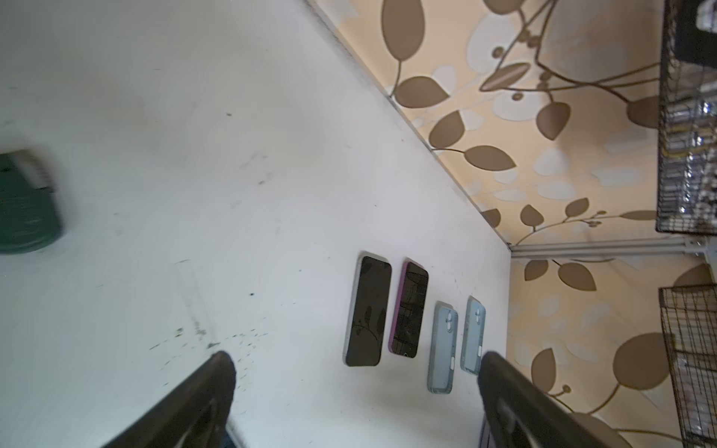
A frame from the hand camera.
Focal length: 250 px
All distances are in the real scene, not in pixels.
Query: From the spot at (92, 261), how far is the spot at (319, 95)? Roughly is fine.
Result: ~31 centimeters
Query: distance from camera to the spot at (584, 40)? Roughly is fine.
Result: ~35 centimeters
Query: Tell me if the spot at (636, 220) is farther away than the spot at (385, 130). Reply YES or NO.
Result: YES
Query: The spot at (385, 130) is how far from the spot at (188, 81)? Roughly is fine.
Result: ~31 centimeters
